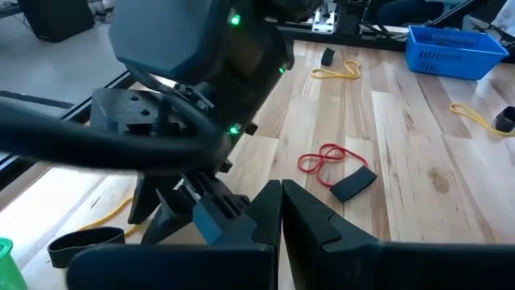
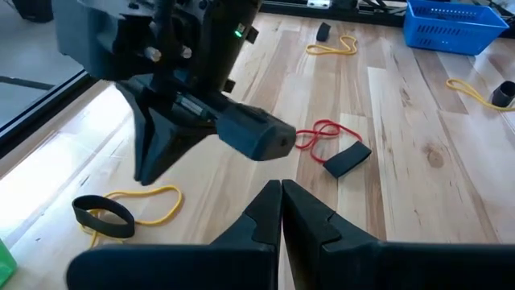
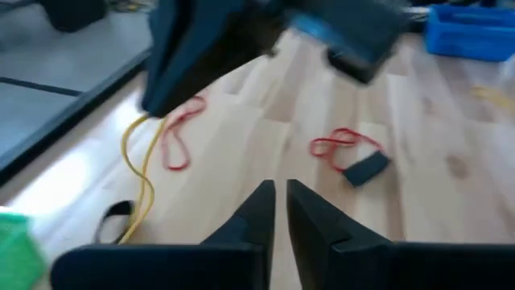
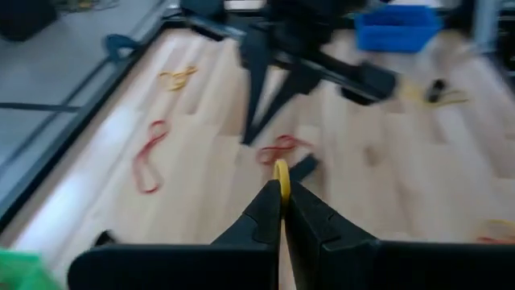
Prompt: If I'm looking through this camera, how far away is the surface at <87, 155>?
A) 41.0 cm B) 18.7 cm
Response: A)

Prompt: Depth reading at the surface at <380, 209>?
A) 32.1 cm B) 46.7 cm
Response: A)

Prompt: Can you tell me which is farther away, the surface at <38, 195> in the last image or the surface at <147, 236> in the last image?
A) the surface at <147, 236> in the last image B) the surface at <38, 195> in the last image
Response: B)

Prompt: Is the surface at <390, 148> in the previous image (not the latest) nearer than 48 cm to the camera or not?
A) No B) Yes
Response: B)

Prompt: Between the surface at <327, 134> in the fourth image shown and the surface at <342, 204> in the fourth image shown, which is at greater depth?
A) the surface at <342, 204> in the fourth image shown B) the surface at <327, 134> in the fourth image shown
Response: B)

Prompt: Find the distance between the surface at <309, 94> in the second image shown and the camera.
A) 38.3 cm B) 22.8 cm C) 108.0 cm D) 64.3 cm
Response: A)

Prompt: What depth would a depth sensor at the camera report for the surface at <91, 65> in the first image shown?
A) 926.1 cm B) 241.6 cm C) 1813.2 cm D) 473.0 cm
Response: B)

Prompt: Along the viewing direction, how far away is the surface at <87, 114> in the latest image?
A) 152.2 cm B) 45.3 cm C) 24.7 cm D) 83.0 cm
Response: B)

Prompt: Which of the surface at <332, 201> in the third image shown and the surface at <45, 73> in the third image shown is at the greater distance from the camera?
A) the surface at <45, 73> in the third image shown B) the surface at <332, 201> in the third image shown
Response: A)

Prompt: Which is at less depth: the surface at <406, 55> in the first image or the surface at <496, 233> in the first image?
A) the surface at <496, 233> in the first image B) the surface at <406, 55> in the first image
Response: A)

